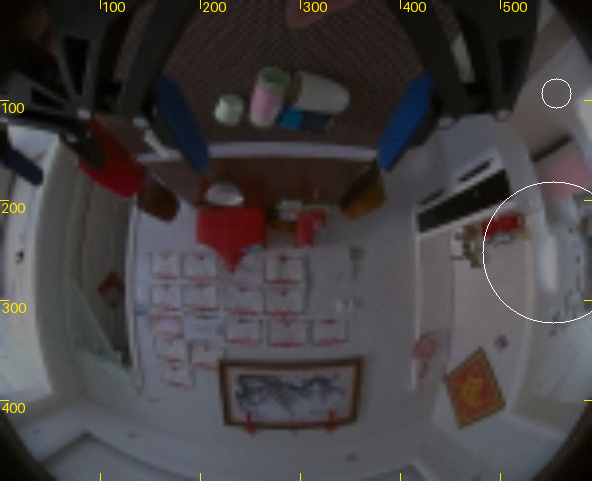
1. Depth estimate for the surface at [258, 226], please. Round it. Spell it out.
four feet
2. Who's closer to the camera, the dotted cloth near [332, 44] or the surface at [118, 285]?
the dotted cloth near [332, 44]
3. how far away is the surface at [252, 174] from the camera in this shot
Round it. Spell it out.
three feet
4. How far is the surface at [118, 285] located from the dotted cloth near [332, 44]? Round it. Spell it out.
nine feet
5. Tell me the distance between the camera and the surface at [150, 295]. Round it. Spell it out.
four feet
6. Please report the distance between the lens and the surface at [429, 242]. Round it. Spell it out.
five feet
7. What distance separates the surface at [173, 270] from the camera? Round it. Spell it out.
five feet
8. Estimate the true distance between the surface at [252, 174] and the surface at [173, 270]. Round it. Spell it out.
three feet
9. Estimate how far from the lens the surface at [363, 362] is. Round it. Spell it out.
five feet
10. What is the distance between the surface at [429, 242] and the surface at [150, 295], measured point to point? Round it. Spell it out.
seven feet
